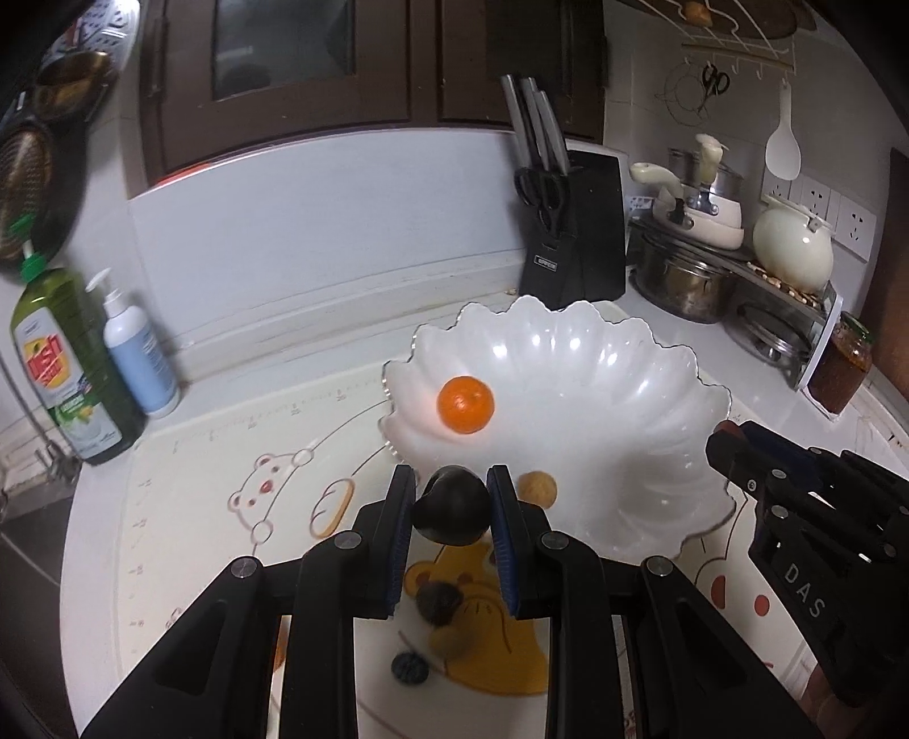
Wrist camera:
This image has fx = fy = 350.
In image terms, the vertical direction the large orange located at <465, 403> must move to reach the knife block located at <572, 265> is up.
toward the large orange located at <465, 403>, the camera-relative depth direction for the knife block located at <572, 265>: closer
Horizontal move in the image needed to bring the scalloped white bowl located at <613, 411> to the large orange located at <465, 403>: left.
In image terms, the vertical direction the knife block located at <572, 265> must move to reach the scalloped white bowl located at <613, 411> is down.
